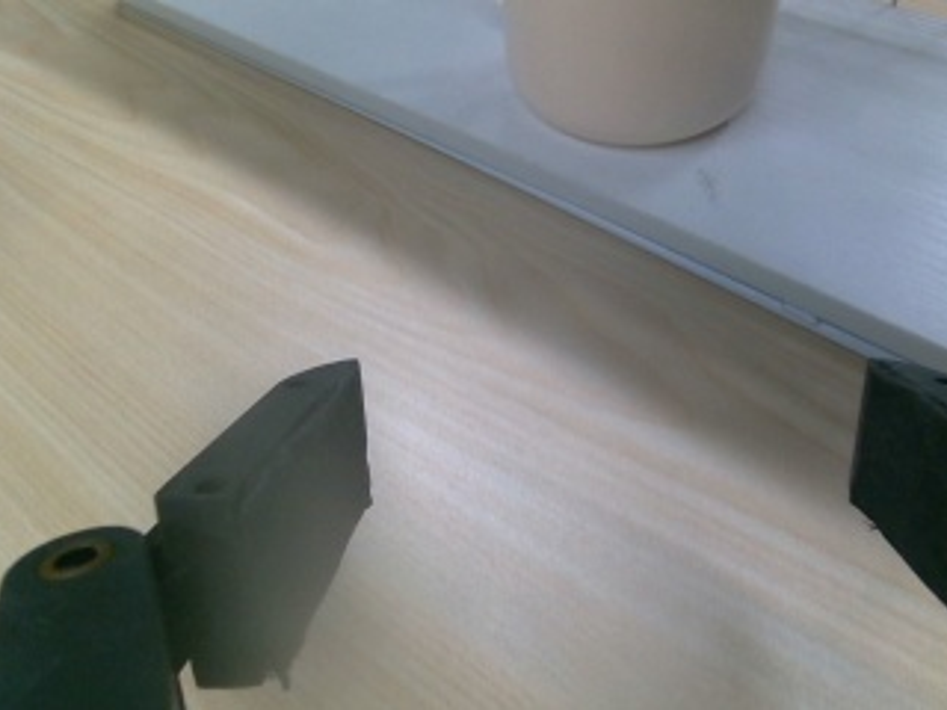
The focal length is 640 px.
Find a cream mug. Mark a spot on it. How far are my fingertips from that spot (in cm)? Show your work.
Where the fingertips would meet: pixel (602, 403), depth ≈ 11.2 cm
Cream mug: pixel (634, 69), depth ≈ 17.8 cm
Ahead = object depth - fingertip depth = 17.8 - 11.2 = 6.6 cm
Right of the fingertips ≈ 1.4 cm
Down from the fingertips ≈ -8.8 cm
Distance = √(ahead² + right² + down²) = √(6.6² + 1.4² + (-8.8)²) = 11.1 cm
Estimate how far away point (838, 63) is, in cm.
22.7
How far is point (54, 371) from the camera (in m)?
0.181
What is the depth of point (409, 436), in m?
0.164
